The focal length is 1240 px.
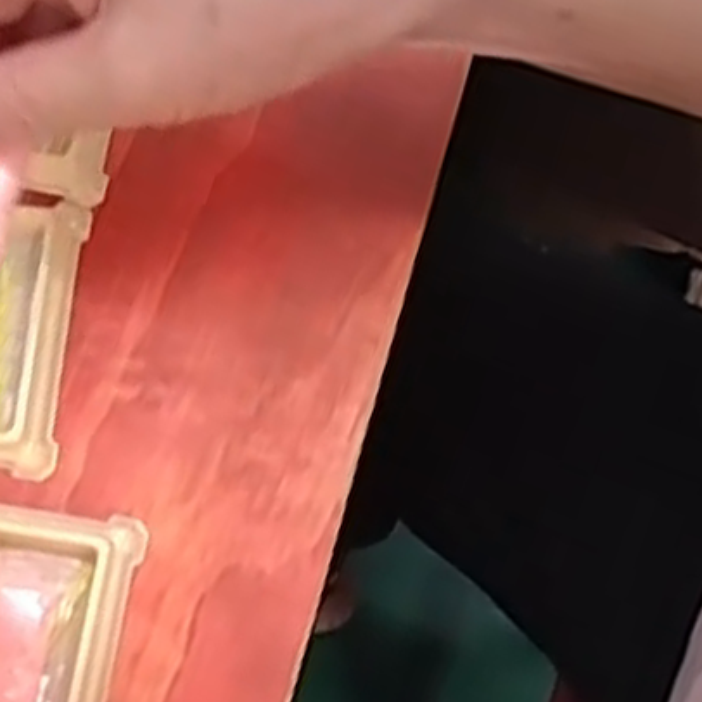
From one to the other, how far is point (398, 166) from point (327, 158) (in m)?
0.021

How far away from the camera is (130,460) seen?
0.340 meters

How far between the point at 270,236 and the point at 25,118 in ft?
0.297

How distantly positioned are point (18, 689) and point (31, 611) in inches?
0.78

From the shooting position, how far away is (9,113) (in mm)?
294

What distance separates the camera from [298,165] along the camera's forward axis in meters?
0.362

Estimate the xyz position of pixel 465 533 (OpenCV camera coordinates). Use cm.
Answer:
(4.8, 7.7, 53.1)

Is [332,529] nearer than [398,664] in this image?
Yes

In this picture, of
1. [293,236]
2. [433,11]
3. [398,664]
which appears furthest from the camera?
[398,664]

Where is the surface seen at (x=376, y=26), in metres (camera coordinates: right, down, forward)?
(0.005, -0.072, 0.273)

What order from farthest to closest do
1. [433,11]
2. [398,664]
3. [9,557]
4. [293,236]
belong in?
1. [398,664]
2. [293,236]
3. [9,557]
4. [433,11]

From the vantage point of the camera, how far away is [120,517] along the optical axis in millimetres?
333

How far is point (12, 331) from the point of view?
0.353 m

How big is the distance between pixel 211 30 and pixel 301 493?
0.132m

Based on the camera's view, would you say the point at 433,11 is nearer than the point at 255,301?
Yes

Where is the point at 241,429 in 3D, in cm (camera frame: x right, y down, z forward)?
(-3.1, 2.2, 34.5)

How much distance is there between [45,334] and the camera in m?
0.345

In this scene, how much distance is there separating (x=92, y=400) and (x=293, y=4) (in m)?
0.133

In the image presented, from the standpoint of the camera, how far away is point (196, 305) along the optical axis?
0.357 metres

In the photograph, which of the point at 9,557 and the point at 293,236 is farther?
the point at 293,236

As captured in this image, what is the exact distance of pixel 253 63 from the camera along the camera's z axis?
271 mm

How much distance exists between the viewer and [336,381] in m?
0.349

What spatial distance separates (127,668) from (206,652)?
0.84 inches
